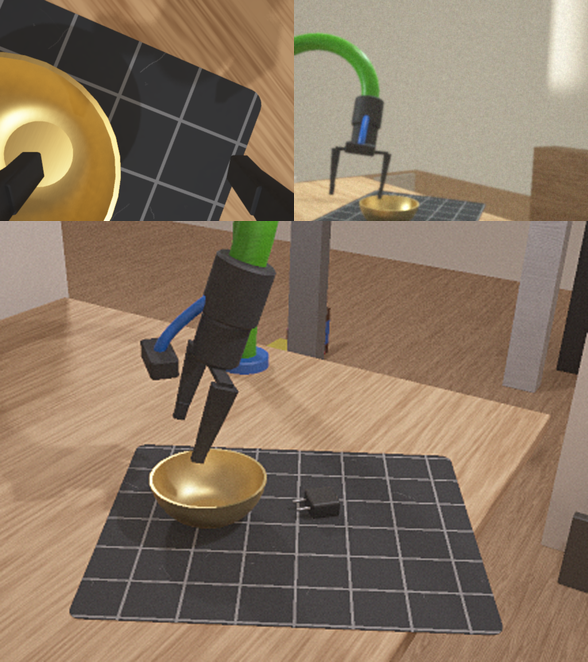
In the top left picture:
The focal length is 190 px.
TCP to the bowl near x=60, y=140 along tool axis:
0.056 m
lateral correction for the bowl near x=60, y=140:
left
